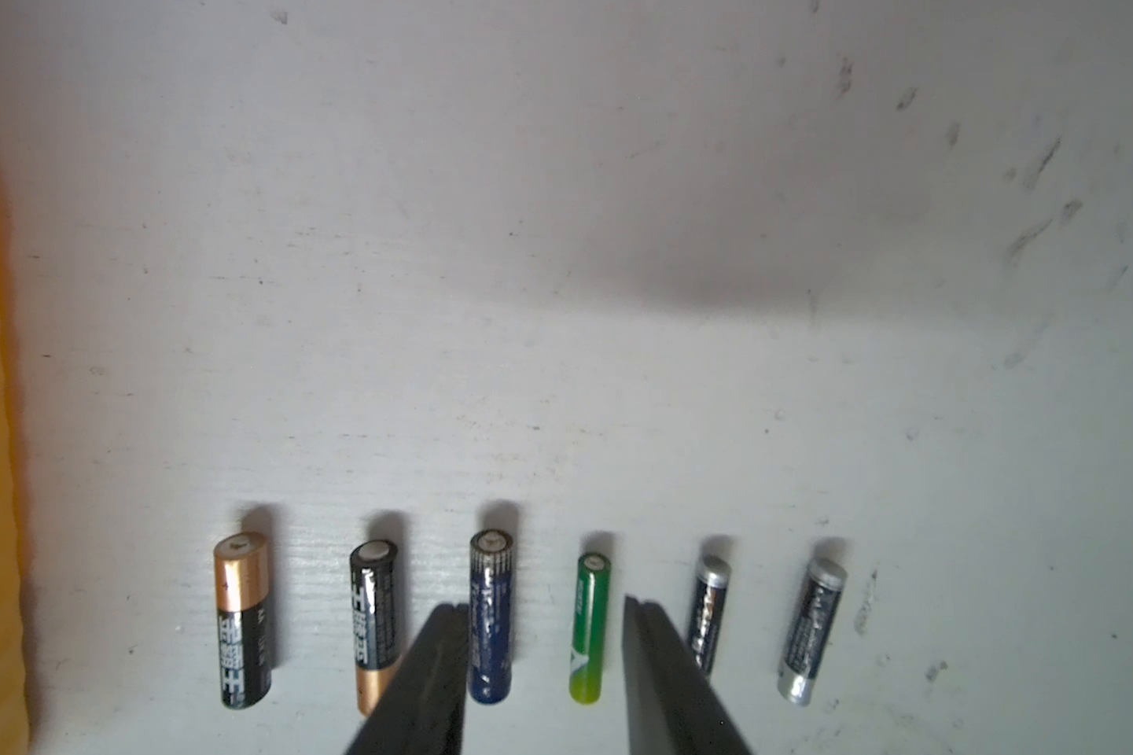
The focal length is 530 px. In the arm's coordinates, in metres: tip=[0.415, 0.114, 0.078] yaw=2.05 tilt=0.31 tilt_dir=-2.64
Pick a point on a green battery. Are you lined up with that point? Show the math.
Green battery: at (595, 566)
Spot straight below the gripper: (543, 474)
Error right in the image ≈ 0.016 m
Error up in the image ≈ -0.024 m
Image right, in the arm's axes = (cos(yaw), sin(yaw)) = (cos(2.05), sin(2.05)) = (-0.461, 0.887)
Image up, in the arm's axes = (-sin(yaw), cos(yaw)) = (-0.887, -0.461)
Move = error right × image right + error up × image up = 0.016 × (-0.461, 0.887) + (-0.024) × (-0.887, -0.461) = (0.014, 0.025) m
Target = tip + move = (0.415, 0.114) + (0.014, 0.025) = (0.429, 0.139) m
Distance to move = √(0.014² + 0.025²) = 0.029 m
Lined up (within 0.02 m)? 0.029 ≥ 0.02, so no
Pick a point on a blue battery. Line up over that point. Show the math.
Blue battery: at (490, 616)
Spot straight below the gripper: (543, 474)
Error right in the image ≈ -0.015 m
Error up in the image ≈ -0.036 m
Image right, in the arm's axes = (cos(yaw), sin(yaw)) = (cos(2.05), sin(2.05)) = (-0.461, 0.887)
Image up, in the arm's axes = (-sin(yaw), cos(yaw)) = (-0.887, -0.461)
Move = error right × image right + error up × image up = -0.015 × (-0.461, 0.887) + (-0.036) × (-0.887, -0.461) = (0.039, 0.003) m
Target = tip + move = (0.415, 0.114) + (0.039, 0.003) = (0.454, 0.117) m
Distance to move = √(0.039² + 0.003²) = 0.039 m
Lined up before moving (within 0.02 m)? 0.039 ≥ 0.02, so no
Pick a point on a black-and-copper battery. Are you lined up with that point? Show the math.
Black-and-copper battery: at (244, 566)
Spot straight below the gripper: (543, 474)
Error right in the image ≈ -0.087 m
Error up in the image ≈ -0.022 m
Image right, in the arm's axes = (cos(yaw), sin(yaw)) = (cos(2.05), sin(2.05)) = (-0.461, 0.887)
Image up, in the arm's axes = (-sin(yaw), cos(yaw)) = (-0.887, -0.461)
Move = error right × image right + error up × image up = -0.087 × (-0.461, 0.887) + (-0.022) × (-0.887, -0.461) = (0.060, -0.067) m
Target = tip + move = (0.415, 0.114) + (0.060, -0.067) = (0.475, 0.047) m
Distance to move = √(0.060² + (-0.067)²) = 0.090 m
Lined up (within 0.02 m)? 0.090 ≥ 0.02, so no
